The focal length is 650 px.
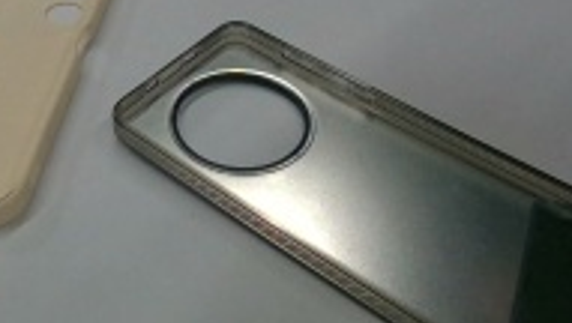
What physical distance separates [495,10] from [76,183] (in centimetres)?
21.0

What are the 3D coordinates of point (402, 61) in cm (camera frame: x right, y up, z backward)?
(4.8, 4.3, -29.5)

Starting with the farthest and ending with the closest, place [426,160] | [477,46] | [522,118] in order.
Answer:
[477,46] > [522,118] > [426,160]

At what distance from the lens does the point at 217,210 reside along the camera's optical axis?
230mm

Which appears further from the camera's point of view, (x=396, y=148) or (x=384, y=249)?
(x=396, y=148)

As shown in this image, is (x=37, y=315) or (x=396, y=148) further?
(x=396, y=148)

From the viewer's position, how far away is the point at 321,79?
0.283 m

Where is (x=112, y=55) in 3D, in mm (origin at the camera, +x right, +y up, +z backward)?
(-77, 47, -282)

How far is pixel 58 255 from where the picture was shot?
209mm

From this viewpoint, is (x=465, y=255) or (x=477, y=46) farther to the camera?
(x=477, y=46)

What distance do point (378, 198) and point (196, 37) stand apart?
115mm

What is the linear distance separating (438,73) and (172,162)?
123 mm

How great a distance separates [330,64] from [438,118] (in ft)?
0.165

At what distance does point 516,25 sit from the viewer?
0.319 meters

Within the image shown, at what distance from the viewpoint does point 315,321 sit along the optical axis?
204mm

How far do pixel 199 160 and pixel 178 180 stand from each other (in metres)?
0.012

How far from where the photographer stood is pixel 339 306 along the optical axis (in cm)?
20.9

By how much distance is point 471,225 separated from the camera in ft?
0.776

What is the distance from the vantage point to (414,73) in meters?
0.291

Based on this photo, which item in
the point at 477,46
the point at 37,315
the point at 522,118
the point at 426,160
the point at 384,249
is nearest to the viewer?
the point at 37,315

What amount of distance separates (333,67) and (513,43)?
0.083 meters

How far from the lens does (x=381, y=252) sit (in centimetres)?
22.5

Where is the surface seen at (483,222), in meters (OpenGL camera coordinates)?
(0.066, -0.021, -0.238)
